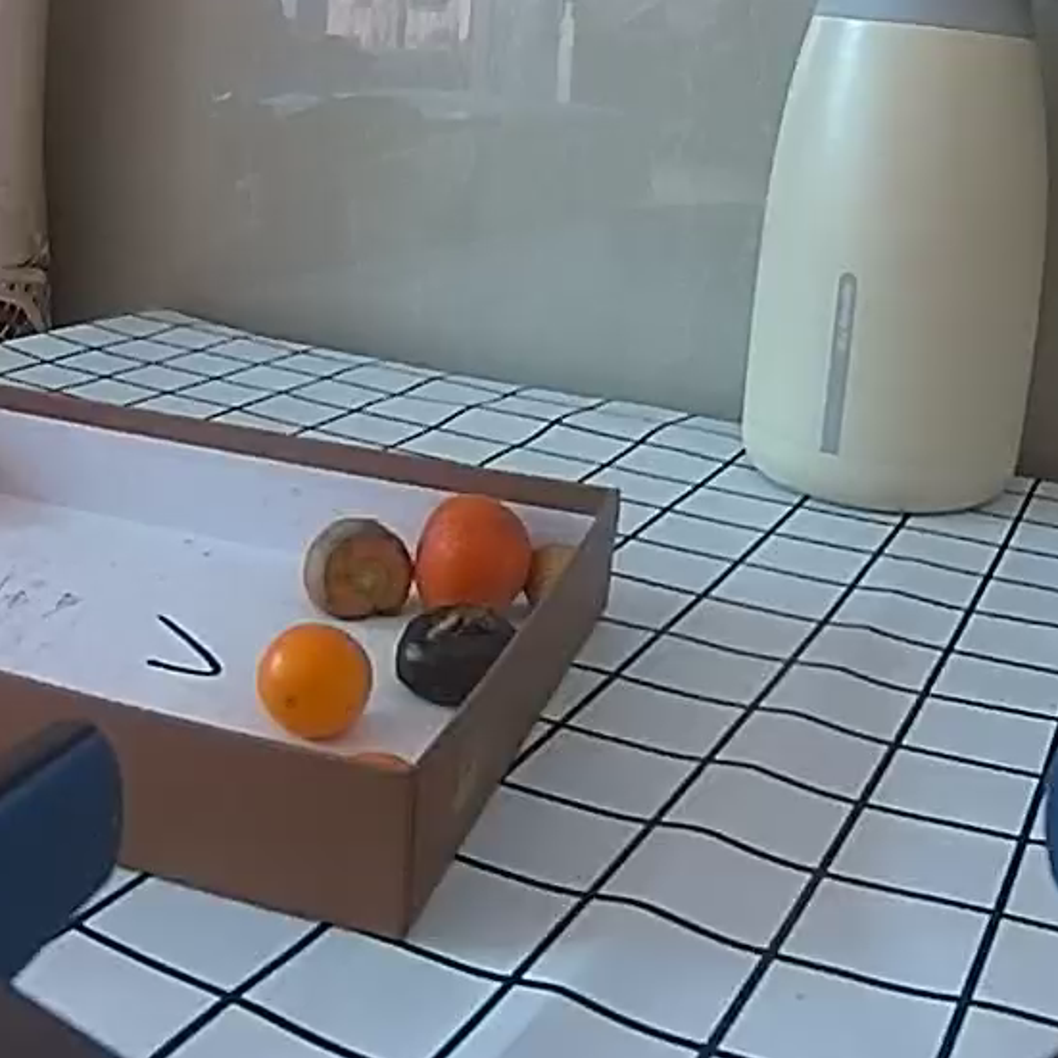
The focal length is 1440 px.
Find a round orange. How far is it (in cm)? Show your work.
Pixel: (310, 674)
Edge pixels: (274, 639), (356, 720)
Size in the image = sqrt((356 - 274)**2 + (720 - 639)**2) = 115 px
Physical size ~ 3.3 cm
Depth = focal length * physical size / size in the image = 1440 * 3.3 / 115 = 41.3 cm
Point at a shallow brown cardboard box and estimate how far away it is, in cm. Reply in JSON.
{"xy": [277, 822], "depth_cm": 31.8}
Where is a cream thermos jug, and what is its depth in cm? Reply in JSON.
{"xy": [907, 208], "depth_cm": 61.8}
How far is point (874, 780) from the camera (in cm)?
41.2
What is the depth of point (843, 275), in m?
0.633
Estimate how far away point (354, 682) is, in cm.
40.4
